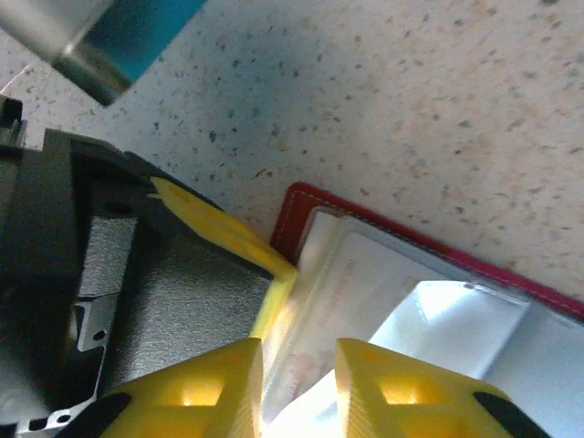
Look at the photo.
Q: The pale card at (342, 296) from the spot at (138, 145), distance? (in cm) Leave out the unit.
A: 10.8
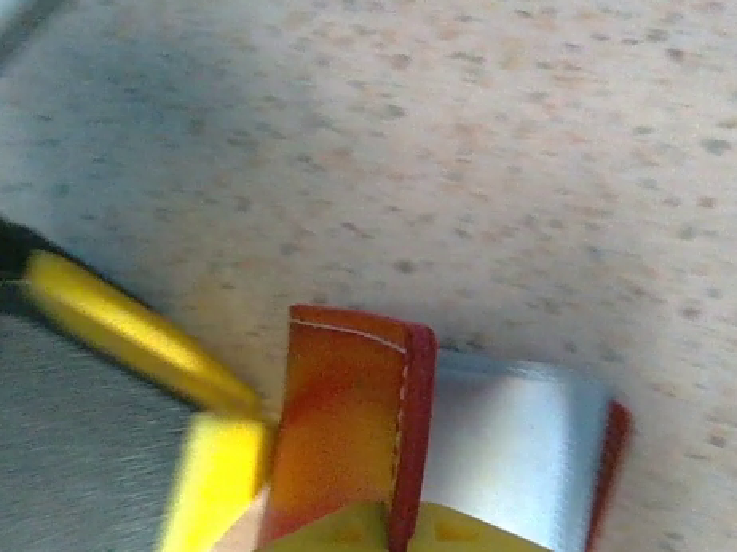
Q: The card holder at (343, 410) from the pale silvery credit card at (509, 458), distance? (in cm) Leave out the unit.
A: 3.9
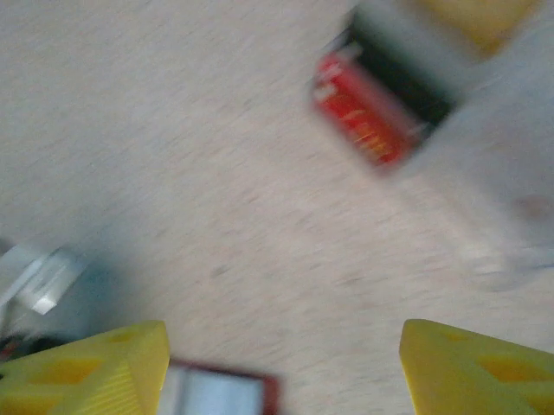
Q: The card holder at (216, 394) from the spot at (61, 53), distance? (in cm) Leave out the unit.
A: 38.4
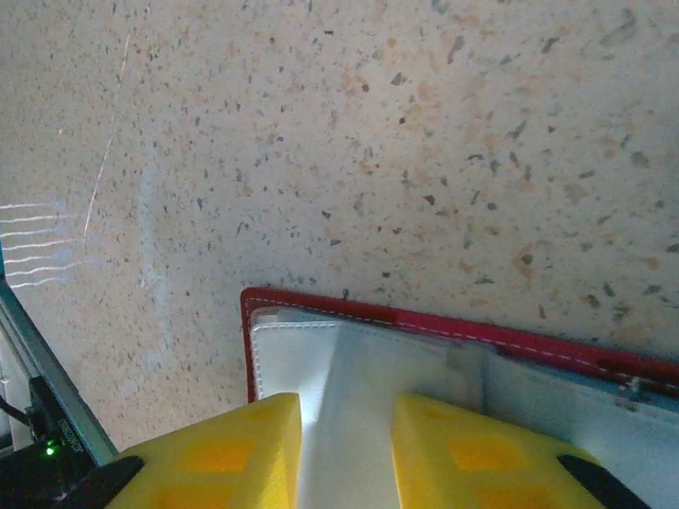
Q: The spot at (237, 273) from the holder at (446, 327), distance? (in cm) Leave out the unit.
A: 7.9
